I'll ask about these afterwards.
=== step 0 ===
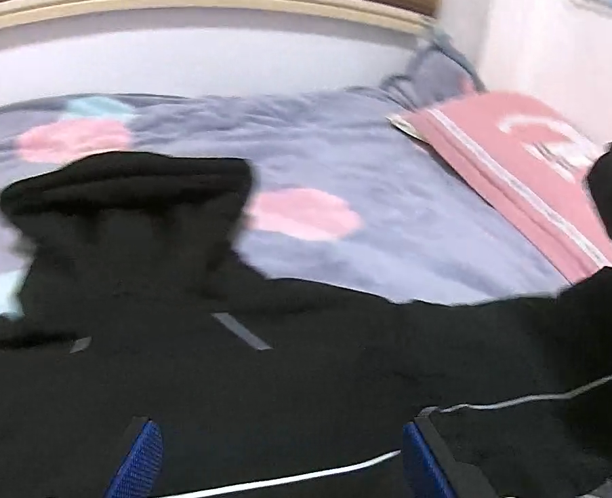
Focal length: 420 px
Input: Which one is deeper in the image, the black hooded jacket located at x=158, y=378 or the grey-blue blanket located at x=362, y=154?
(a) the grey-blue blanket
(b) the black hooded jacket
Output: (a)
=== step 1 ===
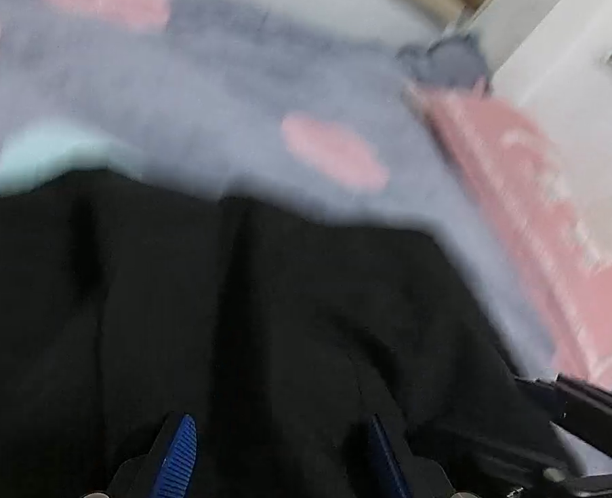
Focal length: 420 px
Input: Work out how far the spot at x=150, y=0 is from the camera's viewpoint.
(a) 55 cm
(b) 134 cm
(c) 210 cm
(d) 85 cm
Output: (a)
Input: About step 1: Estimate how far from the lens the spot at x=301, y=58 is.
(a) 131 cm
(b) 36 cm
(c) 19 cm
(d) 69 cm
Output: (d)
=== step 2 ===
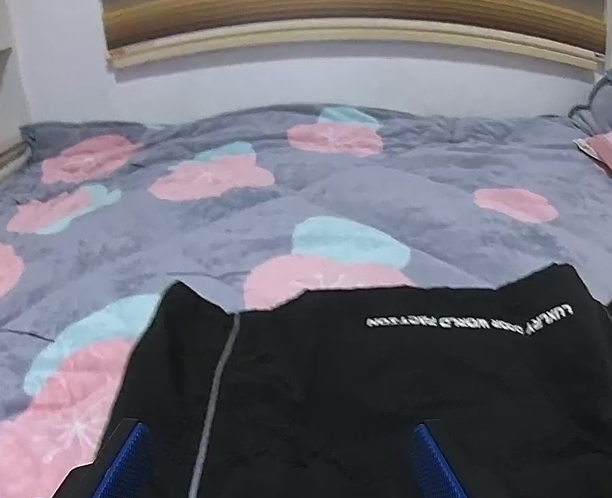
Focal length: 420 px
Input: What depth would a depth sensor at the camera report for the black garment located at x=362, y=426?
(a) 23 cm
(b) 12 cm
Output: (a)
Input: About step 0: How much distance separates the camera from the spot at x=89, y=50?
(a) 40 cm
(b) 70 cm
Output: (b)
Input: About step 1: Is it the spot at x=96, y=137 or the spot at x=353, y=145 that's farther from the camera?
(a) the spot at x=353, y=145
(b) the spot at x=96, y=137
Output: (a)
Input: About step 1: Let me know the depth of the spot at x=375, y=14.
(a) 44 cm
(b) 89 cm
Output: (b)
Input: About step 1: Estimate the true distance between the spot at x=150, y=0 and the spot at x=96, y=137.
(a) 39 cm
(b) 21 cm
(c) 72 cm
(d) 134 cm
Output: (a)
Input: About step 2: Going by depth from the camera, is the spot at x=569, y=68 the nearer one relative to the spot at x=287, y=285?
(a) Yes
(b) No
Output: (b)
